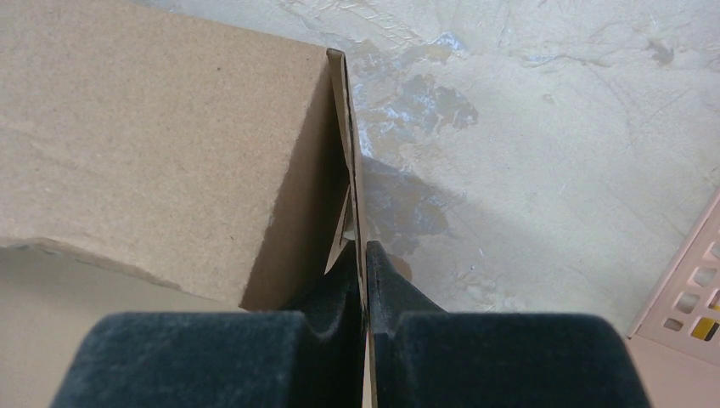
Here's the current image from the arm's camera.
How far apart are the jaw tips and the box at (181, 172)? About 7.8 centimeters
